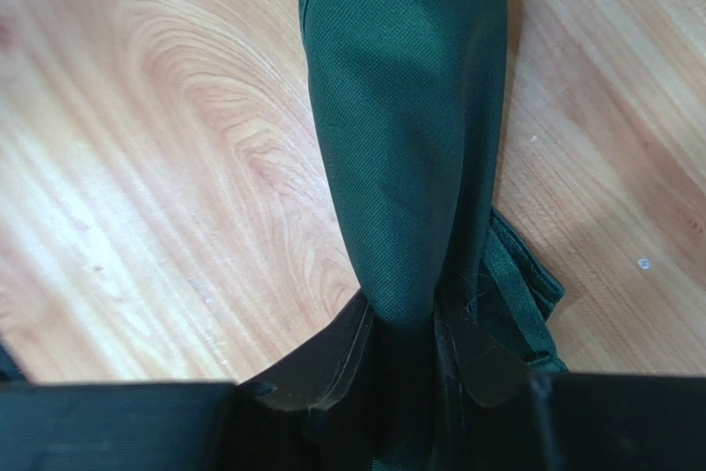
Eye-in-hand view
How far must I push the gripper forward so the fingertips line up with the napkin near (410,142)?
Approx. 0.9 centimetres.

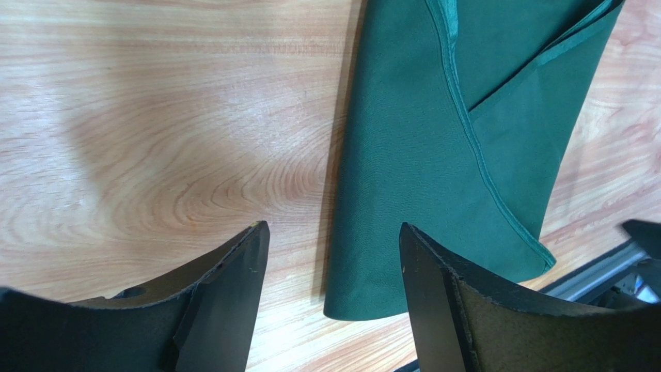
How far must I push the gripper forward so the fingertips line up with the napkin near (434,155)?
Approx. 7.2 centimetres.

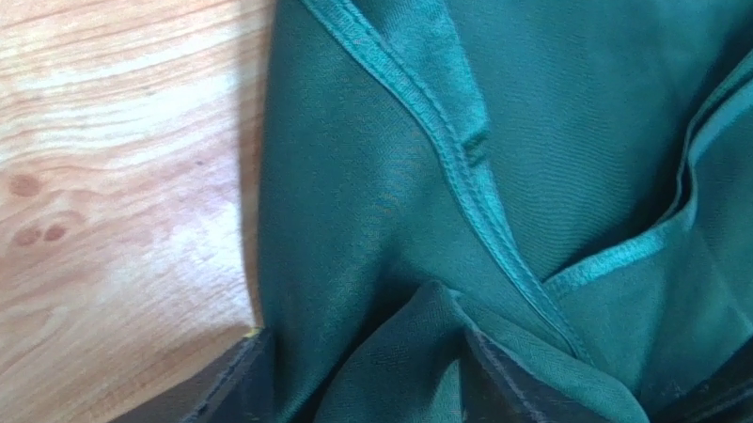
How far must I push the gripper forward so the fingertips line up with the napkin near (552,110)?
Approx. 8.3 centimetres.

